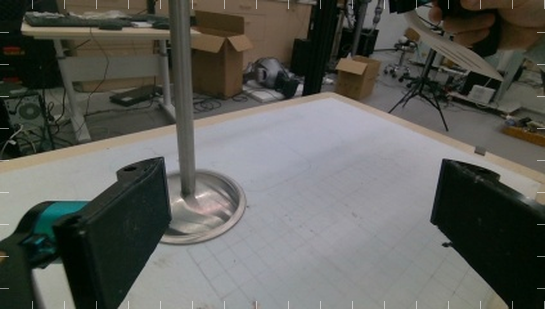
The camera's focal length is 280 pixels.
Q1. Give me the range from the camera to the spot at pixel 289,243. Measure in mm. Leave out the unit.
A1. 330

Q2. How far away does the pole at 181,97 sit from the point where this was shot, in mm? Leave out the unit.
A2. 297

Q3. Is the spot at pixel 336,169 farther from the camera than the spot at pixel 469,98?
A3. No

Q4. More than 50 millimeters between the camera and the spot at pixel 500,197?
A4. Yes

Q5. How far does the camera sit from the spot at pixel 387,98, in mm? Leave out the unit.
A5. 3079

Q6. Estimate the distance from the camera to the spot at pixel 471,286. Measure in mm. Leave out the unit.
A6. 305

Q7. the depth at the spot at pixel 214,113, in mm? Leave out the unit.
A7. 2155

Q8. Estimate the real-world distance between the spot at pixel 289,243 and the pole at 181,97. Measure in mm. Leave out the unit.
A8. 206

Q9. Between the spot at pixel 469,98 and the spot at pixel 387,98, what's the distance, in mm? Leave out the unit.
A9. 983

